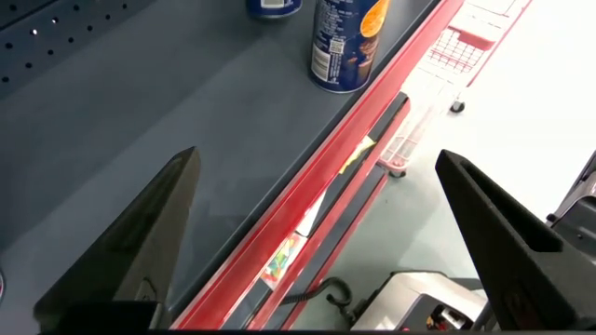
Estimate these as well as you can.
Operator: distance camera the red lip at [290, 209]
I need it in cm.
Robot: ~26.8 centimetres
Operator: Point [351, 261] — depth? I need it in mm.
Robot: ~1142 millimetres
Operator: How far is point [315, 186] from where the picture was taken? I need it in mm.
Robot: ~288 millimetres
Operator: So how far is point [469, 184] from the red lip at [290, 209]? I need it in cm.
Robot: ~17.8 centimetres
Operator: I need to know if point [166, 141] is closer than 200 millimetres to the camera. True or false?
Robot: false
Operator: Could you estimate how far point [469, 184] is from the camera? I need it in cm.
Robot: ~10.5 centimetres
